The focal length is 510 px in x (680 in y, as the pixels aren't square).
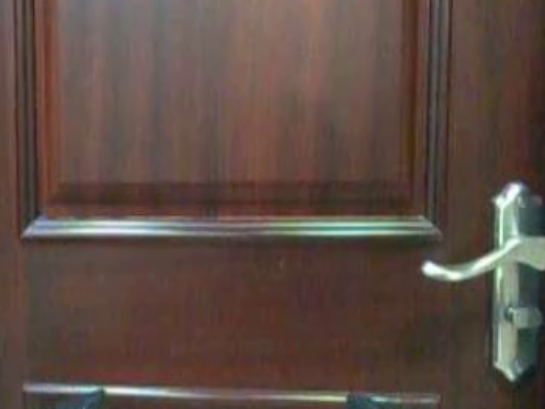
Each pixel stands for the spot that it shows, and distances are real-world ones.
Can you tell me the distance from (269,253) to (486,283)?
0.715ft

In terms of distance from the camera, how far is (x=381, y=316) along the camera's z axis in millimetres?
533

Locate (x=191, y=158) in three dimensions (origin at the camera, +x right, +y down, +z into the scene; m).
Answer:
(-0.086, -0.036, 0.524)

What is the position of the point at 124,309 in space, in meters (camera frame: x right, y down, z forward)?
(-0.160, 0.085, 0.523)

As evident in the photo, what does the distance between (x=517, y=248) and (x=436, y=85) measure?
140mm

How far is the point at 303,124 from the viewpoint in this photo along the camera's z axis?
20.78 inches

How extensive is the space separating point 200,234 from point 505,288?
304 millimetres

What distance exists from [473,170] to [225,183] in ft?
0.812

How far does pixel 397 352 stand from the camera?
535 mm

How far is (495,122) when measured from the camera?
0.534 m

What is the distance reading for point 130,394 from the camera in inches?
20.66

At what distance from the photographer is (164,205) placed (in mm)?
524

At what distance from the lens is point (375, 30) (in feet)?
1.733

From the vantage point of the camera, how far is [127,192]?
52.2 cm

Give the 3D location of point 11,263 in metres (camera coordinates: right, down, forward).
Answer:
(-0.285, 0.047, 0.516)

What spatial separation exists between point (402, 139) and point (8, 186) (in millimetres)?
415

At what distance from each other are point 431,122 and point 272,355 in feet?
0.782

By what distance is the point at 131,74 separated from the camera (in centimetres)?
52.1
